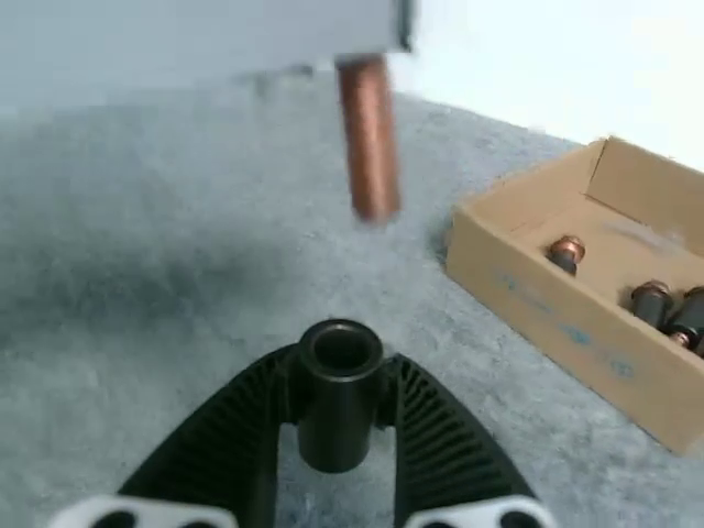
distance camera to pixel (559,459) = 0.21 metres
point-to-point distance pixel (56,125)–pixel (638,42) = 0.47 metres
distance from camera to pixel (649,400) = 0.21 metres
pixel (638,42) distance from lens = 0.37 metres
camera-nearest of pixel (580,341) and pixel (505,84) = pixel (580,341)
